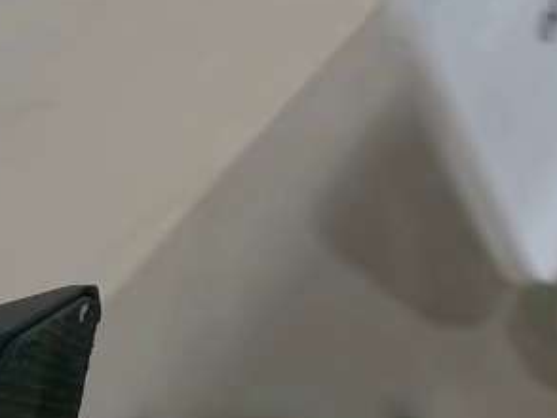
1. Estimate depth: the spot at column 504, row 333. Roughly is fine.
Close to 23 cm.
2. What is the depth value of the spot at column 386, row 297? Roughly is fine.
Around 26 cm.
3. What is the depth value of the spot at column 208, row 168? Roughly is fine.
I'd estimate 35 cm.
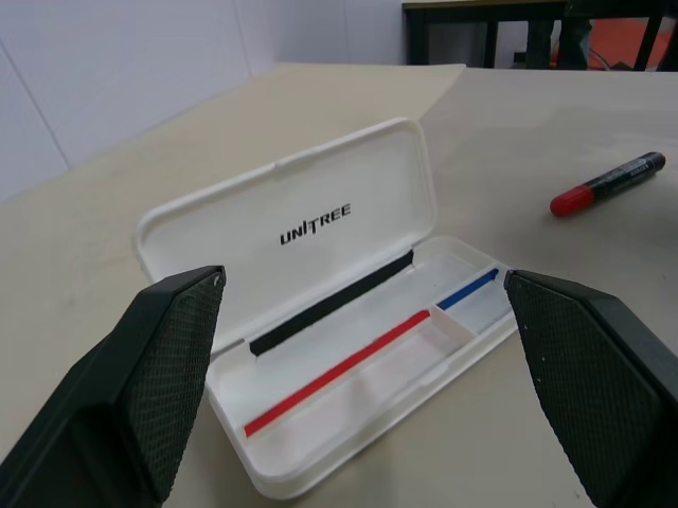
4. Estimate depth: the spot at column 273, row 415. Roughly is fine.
Close to 21 cm.
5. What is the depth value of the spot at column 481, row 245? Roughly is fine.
Around 32 cm.
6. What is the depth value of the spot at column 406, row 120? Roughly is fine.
I'd estimate 26 cm.
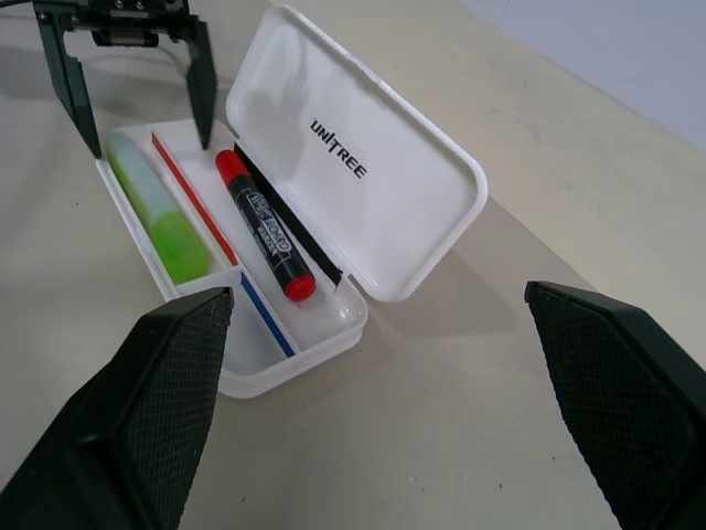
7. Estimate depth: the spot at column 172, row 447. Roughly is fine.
Close to 7 cm.
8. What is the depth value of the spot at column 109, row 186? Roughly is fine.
Around 25 cm.
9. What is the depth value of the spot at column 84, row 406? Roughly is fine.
I'd estimate 6 cm.
